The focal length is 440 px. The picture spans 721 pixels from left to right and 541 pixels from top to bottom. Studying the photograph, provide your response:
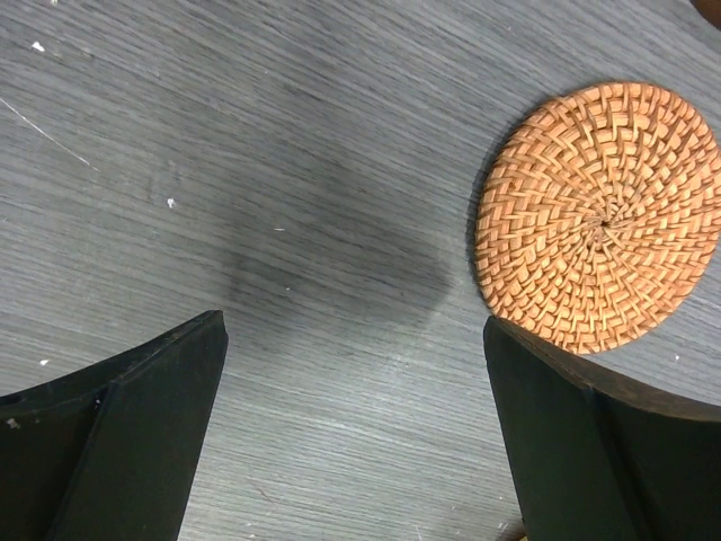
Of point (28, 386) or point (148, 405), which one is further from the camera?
point (28, 386)

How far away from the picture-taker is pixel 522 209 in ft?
0.530

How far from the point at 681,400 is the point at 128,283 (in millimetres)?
156

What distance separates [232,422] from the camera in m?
0.172

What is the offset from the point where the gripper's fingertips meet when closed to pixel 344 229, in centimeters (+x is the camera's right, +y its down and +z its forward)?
(-0.4, -3.2, 0.8)

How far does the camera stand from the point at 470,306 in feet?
0.574

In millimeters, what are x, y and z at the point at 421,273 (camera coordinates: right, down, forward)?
(23, 0, 168)

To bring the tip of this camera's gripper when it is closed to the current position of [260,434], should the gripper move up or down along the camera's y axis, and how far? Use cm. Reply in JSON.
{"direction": "down", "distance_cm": 4.8}

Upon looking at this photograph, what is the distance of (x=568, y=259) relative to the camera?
0.565 ft

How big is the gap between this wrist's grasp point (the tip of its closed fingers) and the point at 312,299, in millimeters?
22

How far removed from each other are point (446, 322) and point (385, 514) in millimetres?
95

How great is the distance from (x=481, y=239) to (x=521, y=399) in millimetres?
65

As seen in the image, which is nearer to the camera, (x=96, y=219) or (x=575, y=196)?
(x=96, y=219)

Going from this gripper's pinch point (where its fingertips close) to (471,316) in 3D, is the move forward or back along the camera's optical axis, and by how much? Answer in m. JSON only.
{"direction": "forward", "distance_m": 0.027}

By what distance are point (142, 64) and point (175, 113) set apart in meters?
0.016

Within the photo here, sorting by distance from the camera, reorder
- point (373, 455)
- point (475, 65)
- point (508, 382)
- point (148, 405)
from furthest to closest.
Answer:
1. point (373, 455)
2. point (475, 65)
3. point (508, 382)
4. point (148, 405)

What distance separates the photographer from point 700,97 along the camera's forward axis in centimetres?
16.7

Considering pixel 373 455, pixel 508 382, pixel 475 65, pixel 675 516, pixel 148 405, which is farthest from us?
pixel 373 455

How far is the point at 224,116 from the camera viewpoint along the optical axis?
141 millimetres

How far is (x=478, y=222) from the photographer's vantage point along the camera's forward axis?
0.530 feet

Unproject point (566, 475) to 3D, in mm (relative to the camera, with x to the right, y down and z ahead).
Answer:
(43, 42, 91)

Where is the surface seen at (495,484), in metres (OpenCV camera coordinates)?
(0.062, 0.099, 0.204)

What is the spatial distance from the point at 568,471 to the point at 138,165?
0.146 m

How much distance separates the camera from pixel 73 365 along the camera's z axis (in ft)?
0.508

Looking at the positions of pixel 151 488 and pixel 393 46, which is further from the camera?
pixel 393 46

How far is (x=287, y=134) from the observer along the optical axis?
0.146 meters

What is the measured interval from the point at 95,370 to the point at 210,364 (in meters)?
0.042
